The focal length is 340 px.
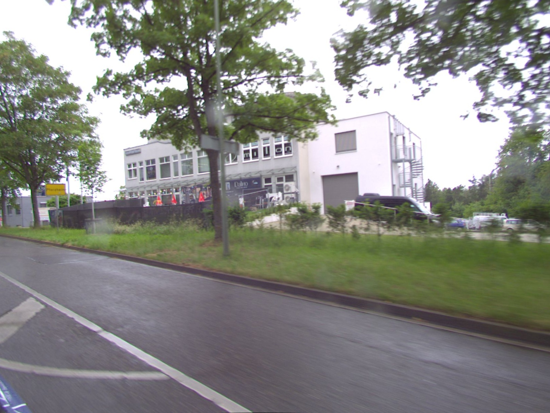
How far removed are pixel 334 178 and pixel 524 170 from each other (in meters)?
47.5

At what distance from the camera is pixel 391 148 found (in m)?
28.4

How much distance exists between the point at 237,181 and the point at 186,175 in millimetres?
7344

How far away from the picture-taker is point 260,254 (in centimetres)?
958

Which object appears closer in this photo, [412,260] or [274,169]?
[412,260]

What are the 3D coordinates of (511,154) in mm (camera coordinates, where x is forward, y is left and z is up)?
(63510, -42685, 9068)

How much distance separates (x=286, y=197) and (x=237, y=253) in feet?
69.4

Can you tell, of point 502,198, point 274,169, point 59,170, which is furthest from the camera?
point 502,198

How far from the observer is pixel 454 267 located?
641cm

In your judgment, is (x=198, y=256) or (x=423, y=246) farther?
(x=198, y=256)

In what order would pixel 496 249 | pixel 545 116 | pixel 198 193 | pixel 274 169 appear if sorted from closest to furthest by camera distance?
pixel 496 249 < pixel 545 116 < pixel 274 169 < pixel 198 193

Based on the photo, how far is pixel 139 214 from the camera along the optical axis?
79.7 ft

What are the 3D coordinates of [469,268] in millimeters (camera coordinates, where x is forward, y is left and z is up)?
(6457, -3577, -1105)

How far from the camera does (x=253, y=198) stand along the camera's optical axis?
97.0ft

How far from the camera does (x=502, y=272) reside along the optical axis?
606 cm

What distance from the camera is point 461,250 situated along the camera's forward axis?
7.38m

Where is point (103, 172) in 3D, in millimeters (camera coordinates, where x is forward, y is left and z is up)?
(18020, 9166, 1758)

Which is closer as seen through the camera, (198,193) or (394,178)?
(394,178)

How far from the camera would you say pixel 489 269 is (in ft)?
20.8

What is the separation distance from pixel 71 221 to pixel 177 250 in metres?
25.8

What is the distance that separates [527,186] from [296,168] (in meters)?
47.4

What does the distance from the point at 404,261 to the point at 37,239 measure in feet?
61.9

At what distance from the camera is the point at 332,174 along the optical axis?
30.5 m
